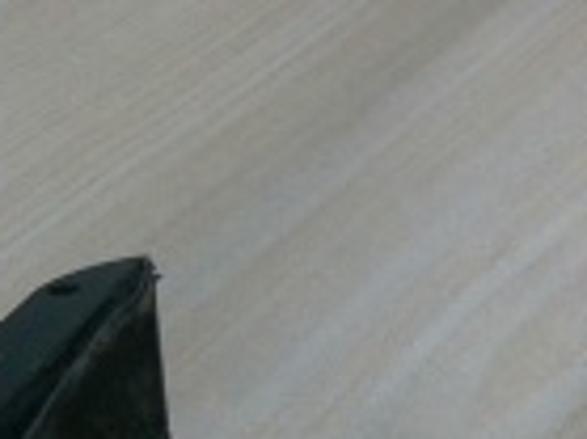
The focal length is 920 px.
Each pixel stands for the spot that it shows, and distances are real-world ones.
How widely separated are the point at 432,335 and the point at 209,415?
0.116ft

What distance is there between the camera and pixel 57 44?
0.606ft

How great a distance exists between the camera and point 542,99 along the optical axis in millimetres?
164

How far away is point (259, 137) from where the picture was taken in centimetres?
16.6

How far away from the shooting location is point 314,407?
0.445 ft

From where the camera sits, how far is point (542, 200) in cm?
15.2

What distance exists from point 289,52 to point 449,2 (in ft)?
0.111

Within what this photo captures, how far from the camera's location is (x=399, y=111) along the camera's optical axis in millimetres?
166

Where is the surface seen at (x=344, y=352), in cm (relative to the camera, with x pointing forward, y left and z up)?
(14.0, -0.8, -2.0)

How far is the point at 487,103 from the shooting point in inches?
6.49

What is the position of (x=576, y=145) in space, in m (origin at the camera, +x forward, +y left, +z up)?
(0.157, -0.050, 0.013)

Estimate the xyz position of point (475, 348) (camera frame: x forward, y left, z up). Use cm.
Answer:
(13.7, -2.8, -2.0)

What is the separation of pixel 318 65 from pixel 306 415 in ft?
0.230

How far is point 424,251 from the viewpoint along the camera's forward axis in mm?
148

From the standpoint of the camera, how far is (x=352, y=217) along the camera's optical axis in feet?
0.506

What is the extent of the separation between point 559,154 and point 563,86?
0.016 m
